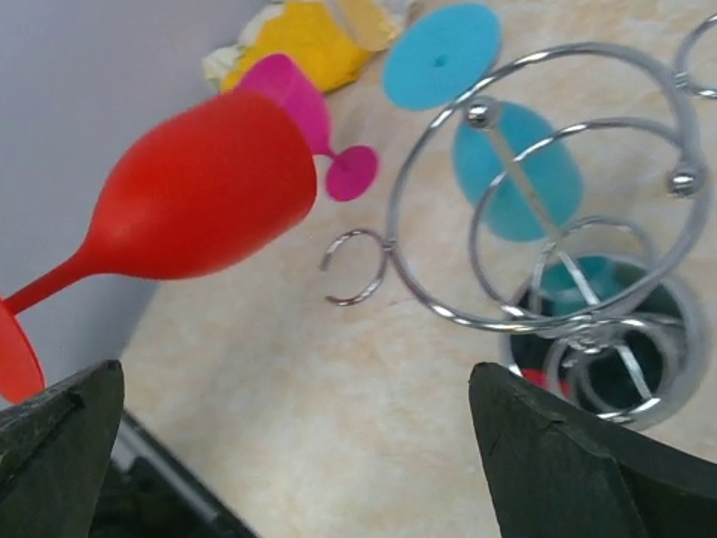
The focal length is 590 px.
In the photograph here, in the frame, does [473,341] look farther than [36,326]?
No

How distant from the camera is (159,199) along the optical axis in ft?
0.824

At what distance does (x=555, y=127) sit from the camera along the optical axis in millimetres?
573

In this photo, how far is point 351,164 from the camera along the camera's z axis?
0.693 meters

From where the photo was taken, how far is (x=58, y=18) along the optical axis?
2.221 feet

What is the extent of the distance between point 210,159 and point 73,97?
0.559 meters

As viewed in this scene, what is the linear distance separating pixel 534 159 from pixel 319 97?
0.832 ft

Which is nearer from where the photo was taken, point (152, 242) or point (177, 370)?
point (152, 242)

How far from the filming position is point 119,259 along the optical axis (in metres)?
0.251

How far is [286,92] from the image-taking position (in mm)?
576

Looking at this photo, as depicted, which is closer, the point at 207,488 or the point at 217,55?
the point at 207,488

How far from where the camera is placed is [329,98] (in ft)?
2.501

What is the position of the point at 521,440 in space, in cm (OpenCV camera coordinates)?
(3.2, 3.4, 11.6)

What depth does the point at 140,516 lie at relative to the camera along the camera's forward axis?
57.1 cm

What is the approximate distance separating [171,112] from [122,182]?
61.7 cm

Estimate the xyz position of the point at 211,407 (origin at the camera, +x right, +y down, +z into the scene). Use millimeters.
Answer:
(-170, 161, 658)

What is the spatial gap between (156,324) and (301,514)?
0.351m
